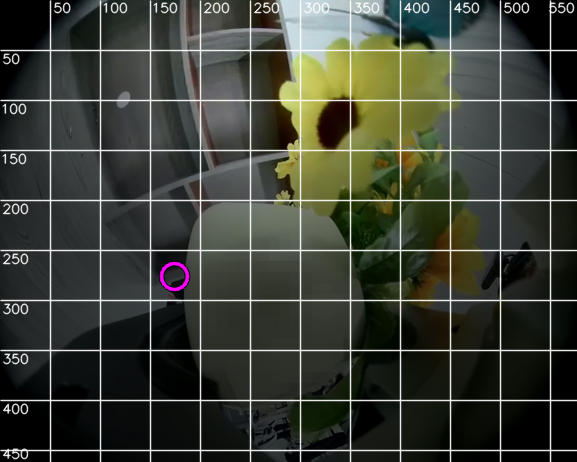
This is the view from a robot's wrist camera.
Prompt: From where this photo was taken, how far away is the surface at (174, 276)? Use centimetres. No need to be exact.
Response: 33 cm.

